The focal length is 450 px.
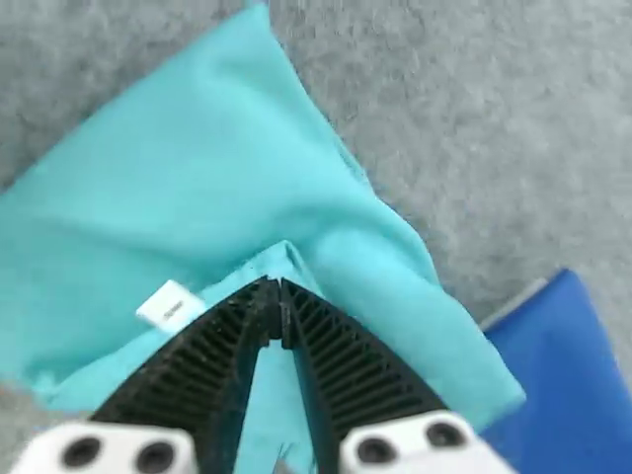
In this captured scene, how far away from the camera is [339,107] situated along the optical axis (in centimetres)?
18.4

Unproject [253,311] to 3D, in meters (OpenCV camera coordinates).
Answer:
(-0.015, 0.021, 0.117)

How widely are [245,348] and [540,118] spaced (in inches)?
6.62

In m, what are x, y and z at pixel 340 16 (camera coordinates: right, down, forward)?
(0.012, -0.085, 0.178)

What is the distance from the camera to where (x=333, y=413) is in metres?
0.085

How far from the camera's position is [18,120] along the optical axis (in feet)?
0.536

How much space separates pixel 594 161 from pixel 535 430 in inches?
4.94

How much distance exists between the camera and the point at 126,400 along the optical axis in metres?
0.085

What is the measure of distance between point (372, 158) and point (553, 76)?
88 mm

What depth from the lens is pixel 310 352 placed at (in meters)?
0.102

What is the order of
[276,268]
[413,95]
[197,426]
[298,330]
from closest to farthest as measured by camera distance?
[197,426], [298,330], [276,268], [413,95]

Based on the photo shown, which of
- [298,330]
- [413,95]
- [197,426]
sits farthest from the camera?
[413,95]

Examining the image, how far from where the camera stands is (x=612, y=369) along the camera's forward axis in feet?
0.688

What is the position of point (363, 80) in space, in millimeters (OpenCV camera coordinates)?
(22, -62, 184)

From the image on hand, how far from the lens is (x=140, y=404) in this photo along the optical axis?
0.085m

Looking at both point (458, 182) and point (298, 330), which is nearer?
point (298, 330)

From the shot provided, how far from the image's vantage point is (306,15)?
176 millimetres

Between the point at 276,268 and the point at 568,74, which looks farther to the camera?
the point at 568,74

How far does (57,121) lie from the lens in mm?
166

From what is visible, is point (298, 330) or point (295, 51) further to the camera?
point (295, 51)

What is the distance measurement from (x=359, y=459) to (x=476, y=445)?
2.0 cm

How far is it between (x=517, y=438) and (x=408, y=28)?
0.184 m

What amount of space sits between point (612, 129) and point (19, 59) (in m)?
0.247
